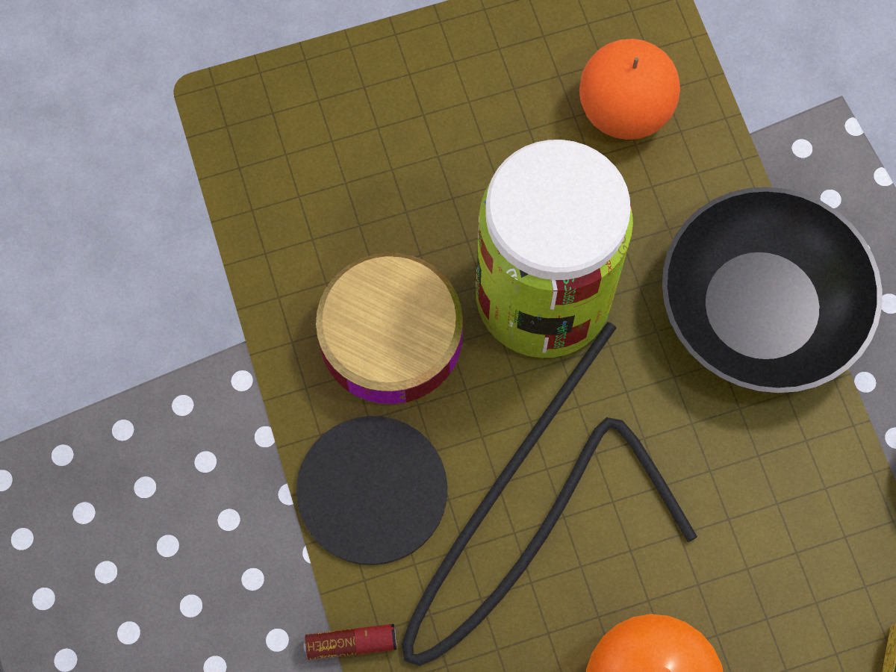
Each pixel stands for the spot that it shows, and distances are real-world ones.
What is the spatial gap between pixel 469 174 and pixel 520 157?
0.499ft

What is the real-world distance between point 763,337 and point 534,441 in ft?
0.497

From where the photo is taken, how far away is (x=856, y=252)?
92.7 cm

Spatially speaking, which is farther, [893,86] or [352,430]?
[893,86]

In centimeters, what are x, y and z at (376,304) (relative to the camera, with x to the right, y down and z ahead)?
(-4.1, -1.8, 90.9)

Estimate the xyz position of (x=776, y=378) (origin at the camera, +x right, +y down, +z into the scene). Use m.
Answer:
(0.191, 0.024, 0.914)

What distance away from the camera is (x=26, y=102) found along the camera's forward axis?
1734 millimetres

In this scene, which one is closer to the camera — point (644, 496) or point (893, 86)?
point (644, 496)

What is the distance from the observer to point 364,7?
1.772 metres

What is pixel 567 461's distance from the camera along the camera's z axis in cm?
91.5

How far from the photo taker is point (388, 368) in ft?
2.943

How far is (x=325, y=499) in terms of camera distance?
35.59 inches

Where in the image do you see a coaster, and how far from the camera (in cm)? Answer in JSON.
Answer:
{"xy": [372, 490], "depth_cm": 90.6}

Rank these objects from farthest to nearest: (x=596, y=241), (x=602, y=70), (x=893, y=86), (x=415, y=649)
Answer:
(x=893, y=86)
(x=602, y=70)
(x=415, y=649)
(x=596, y=241)

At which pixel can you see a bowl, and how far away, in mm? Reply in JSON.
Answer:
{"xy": [772, 290], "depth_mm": 945}

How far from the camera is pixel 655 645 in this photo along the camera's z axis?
0.816 meters

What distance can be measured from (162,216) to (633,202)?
838 mm

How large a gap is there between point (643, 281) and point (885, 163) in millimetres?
852

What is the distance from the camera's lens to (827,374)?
90.0 cm
